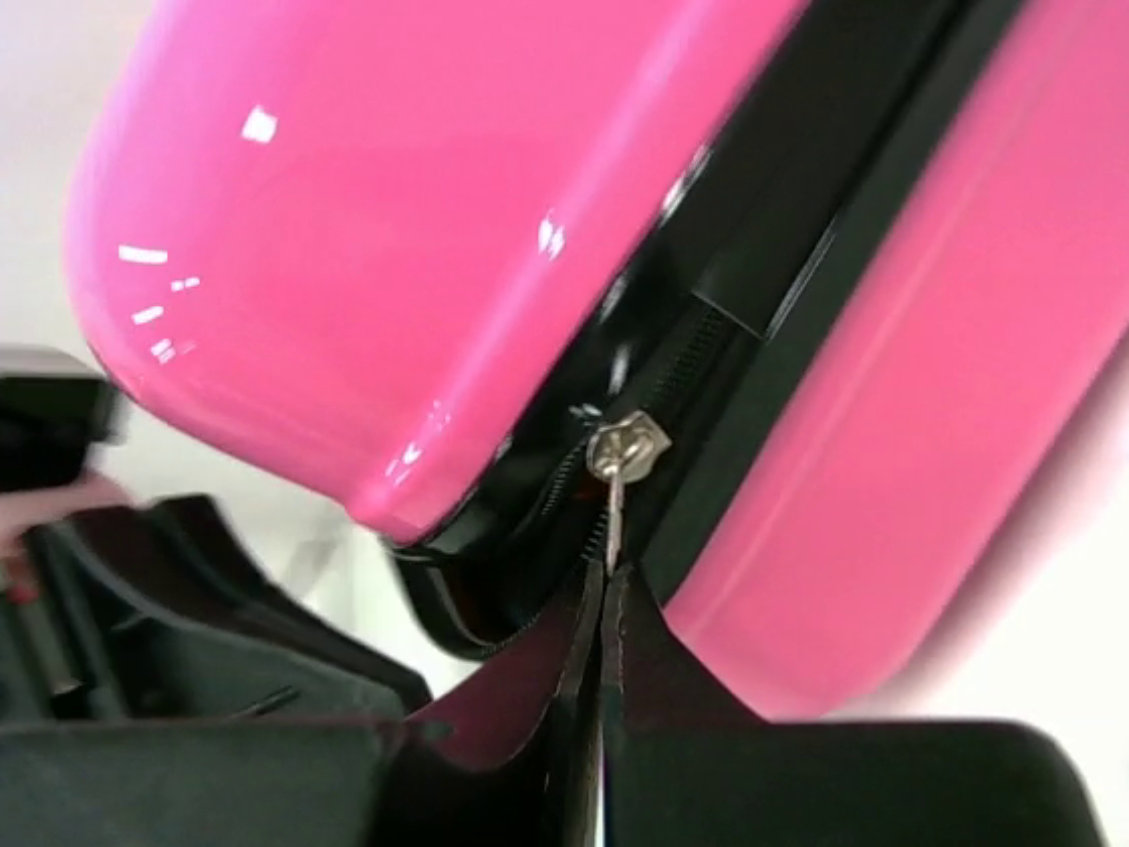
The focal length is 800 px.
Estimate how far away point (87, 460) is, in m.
0.261
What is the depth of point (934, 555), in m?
0.205
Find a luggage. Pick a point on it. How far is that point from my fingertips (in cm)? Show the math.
Where the fingertips would meet: pixel (611, 577), depth ~ 14.9 cm
Luggage: pixel (400, 236), depth ~ 15.5 cm
Forward = object depth - fingertip depth = 15.5 - 14.9 = 0.6 cm
Right of the fingertips ~ -4.1 cm
Down from the fingertips ~ -6.5 cm
Distance = sqrt(forward**2 + right**2 + down**2) = sqrt(0.6**2 + (-4.1)**2 + (-6.5)**2) = 7.7 cm
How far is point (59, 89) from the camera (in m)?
0.642
